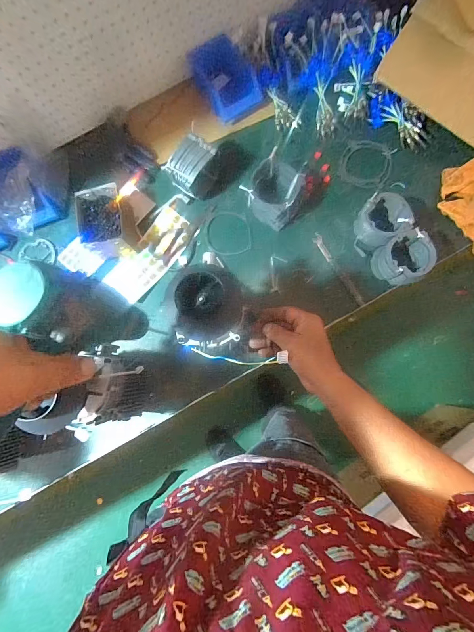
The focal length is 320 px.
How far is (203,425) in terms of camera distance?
55.41 inches

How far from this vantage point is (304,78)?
0.776m

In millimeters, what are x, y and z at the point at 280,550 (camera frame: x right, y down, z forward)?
(32, 171, 231)

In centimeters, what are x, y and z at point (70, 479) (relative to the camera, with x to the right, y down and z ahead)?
(-70.6, 69.1, 133.8)

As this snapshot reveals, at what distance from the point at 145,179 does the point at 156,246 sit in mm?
183

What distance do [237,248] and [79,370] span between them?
58.1cm

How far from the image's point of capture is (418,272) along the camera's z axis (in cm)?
66.1

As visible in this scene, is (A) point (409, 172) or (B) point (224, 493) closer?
(B) point (224, 493)

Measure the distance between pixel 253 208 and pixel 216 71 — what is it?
35.0cm

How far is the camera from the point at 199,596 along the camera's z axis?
0.211 m

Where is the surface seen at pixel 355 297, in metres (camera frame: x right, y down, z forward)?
(0.276, -0.042, 0.735)

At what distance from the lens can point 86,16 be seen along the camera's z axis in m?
0.627

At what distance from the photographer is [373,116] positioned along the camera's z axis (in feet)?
2.553

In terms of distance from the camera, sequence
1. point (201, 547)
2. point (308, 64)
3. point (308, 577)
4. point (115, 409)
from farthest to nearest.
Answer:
1. point (308, 64)
2. point (115, 409)
3. point (201, 547)
4. point (308, 577)

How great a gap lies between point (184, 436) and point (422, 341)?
45.61 inches

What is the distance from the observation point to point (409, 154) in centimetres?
78.0

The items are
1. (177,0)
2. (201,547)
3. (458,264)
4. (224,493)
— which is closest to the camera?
(201,547)

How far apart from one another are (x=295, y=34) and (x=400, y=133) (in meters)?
0.348

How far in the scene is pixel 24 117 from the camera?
2.388ft

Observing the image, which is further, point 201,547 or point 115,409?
point 115,409

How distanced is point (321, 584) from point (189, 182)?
706 millimetres

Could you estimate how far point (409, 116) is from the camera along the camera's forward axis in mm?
775

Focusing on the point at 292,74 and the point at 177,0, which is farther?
the point at 292,74
